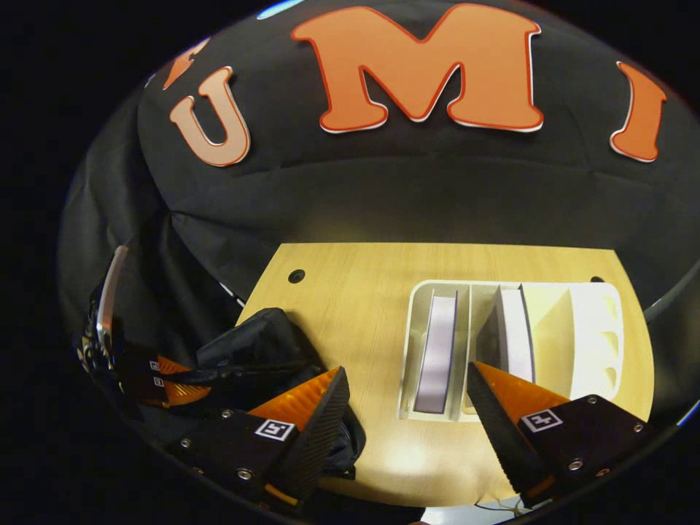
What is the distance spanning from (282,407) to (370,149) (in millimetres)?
436

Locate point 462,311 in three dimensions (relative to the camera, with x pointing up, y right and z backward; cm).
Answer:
(-9.2, 18.1, -34.3)

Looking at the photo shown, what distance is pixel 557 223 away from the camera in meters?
0.390

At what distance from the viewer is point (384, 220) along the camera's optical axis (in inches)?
22.72

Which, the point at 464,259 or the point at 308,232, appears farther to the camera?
the point at 308,232

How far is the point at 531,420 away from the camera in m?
0.049

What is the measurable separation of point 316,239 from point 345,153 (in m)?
0.376

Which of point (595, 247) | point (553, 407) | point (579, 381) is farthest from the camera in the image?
point (595, 247)

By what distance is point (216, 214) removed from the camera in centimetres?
70.5

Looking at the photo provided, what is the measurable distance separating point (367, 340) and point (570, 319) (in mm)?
391

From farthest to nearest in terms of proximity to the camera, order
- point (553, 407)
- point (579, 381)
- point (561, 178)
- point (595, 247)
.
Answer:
point (595, 247) → point (561, 178) → point (579, 381) → point (553, 407)

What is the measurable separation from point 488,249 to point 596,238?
13.66 inches

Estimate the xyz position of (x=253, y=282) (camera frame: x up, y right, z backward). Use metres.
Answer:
(-0.097, -0.443, -0.997)

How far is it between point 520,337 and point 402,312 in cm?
31.3

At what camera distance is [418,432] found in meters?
0.292

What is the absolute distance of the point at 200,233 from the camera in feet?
2.612

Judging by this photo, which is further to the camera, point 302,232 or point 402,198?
point 302,232

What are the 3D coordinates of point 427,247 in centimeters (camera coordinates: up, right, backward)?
(4.8, 21.3, -62.0)

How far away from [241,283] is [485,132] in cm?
106.4

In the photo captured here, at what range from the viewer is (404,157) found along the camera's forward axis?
1.260ft

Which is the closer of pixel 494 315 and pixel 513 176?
pixel 494 315

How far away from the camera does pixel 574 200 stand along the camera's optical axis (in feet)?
1.012

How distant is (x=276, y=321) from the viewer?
1.605 feet
